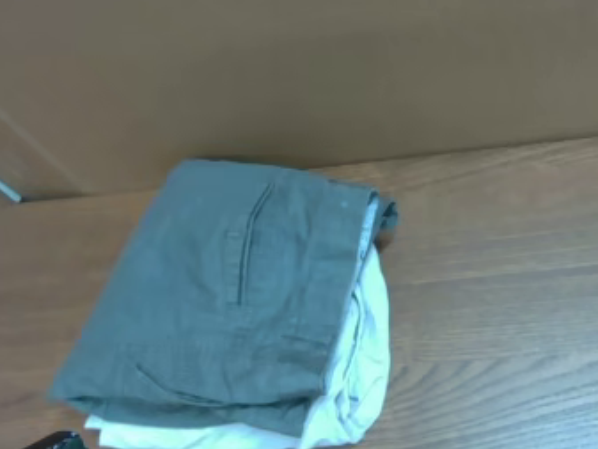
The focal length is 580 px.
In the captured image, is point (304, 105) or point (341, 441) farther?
point (304, 105)

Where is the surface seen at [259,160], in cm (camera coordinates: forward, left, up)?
(70.8, 4.5, 7.6)

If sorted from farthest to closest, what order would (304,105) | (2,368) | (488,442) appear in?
(2,368)
(304,105)
(488,442)

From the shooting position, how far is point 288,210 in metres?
0.55

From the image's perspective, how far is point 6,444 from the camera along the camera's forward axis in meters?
0.63

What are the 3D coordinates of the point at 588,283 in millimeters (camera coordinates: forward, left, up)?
(562, -298, -60)

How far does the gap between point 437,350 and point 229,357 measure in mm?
211

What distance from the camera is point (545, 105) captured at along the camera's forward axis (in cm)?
60.8

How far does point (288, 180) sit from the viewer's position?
0.57 meters

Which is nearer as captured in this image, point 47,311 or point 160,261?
point 160,261

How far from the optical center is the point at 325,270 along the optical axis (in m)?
0.53

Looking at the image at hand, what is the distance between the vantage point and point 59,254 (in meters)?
0.74

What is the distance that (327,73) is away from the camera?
581mm

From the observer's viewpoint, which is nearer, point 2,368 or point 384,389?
point 384,389

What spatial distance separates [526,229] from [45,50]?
50.8cm

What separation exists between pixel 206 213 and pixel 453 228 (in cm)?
26.7

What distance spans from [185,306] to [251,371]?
0.10 meters

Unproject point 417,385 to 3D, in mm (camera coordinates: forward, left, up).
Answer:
(554, -118, -160)

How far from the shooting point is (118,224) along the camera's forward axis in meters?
0.75

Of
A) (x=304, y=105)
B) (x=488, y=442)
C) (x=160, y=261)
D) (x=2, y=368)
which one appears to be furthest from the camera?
(x=2, y=368)

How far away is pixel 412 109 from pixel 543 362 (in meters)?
0.30

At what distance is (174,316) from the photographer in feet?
1.75

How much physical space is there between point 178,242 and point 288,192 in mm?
116
